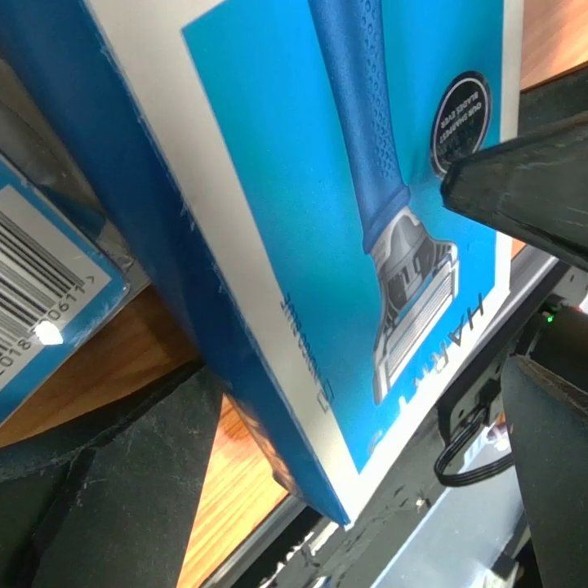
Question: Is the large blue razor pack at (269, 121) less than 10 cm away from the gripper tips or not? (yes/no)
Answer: yes

